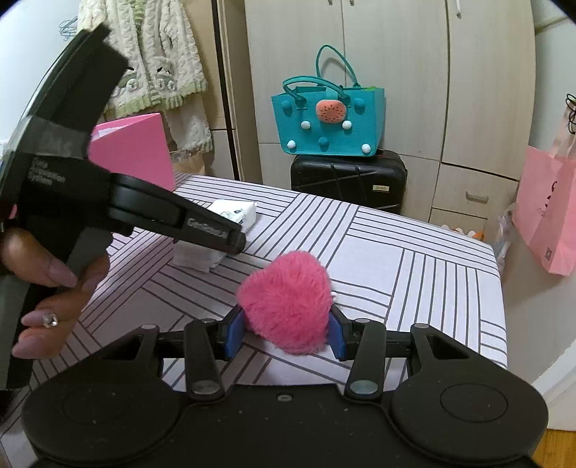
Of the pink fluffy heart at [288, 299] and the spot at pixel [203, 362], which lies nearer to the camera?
the spot at pixel [203, 362]
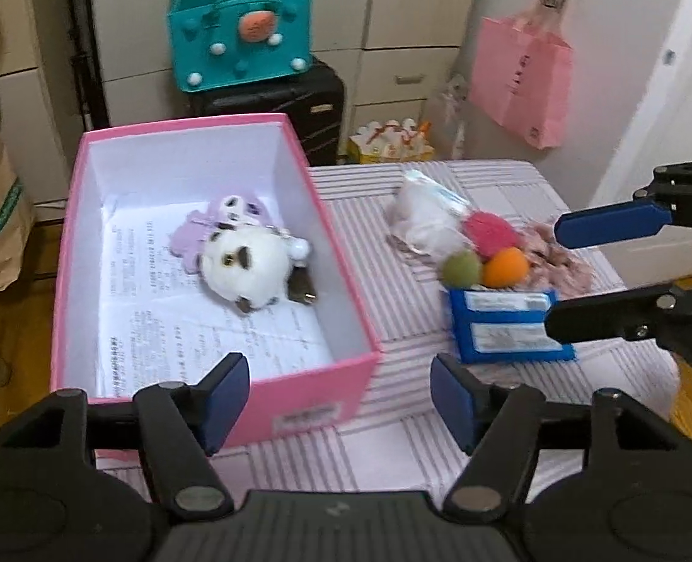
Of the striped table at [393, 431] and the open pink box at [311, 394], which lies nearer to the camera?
the open pink box
